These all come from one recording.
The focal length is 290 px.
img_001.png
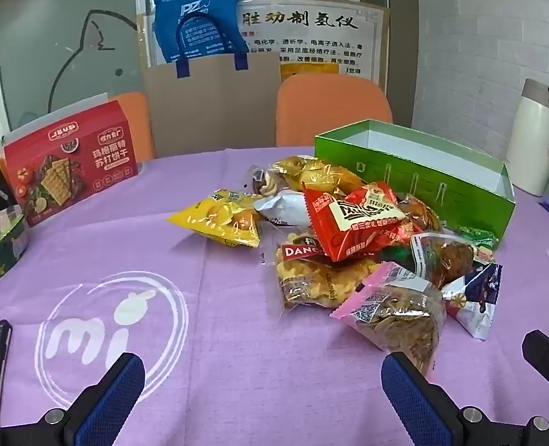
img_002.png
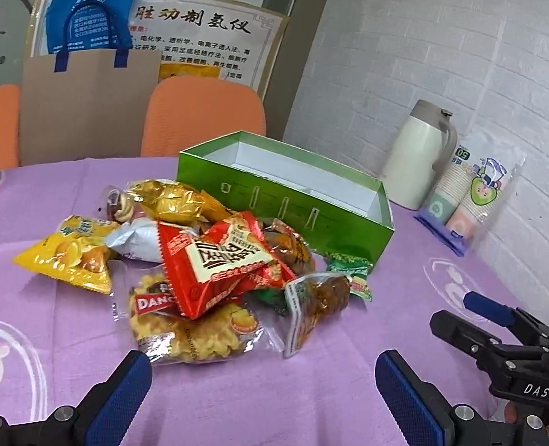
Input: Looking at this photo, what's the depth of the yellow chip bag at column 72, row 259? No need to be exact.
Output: 183 mm
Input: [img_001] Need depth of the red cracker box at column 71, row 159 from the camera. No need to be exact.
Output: 385 mm
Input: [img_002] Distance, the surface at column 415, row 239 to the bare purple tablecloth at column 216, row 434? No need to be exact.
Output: 478 mm
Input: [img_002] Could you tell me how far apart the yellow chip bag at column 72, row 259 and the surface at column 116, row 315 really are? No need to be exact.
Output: 60 mm
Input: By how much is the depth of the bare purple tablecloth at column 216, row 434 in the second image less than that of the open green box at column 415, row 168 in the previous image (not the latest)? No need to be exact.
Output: 175 mm
